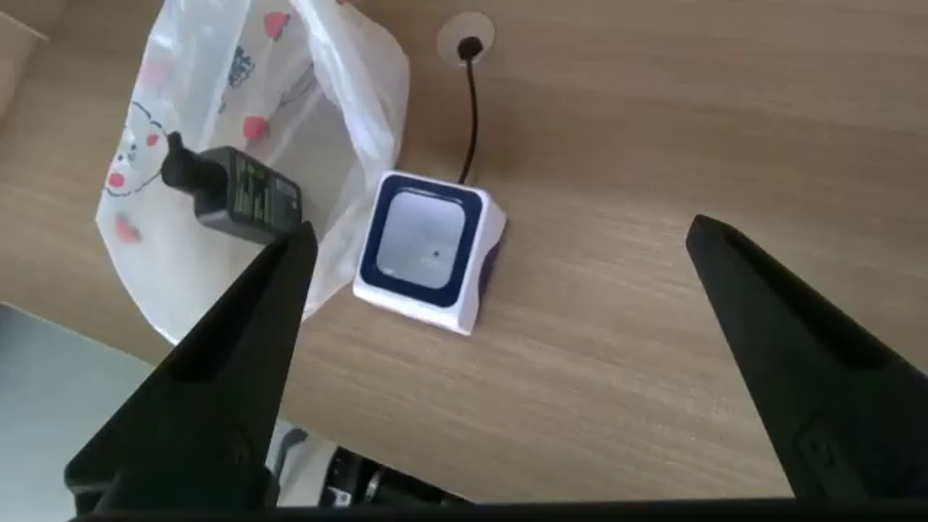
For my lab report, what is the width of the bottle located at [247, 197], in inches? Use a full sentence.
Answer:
The width of the bottle located at [247, 197] is 2.6 in.
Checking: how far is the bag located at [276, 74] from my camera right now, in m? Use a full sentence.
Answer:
The range from the camera to the bag located at [276, 74] is 0.481 m.
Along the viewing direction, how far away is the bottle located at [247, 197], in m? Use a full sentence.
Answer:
Relative to the camera, the bottle located at [247, 197] sits at a depth of 0.393 m.
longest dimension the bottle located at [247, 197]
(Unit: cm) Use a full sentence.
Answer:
Lengthwise, the bottle located at [247, 197] comes in at around 13.0 cm.
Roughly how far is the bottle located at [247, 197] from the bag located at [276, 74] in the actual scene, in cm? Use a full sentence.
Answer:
As the crow flies, the bottle located at [247, 197] to the bag located at [276, 74] is 16.4 cm.
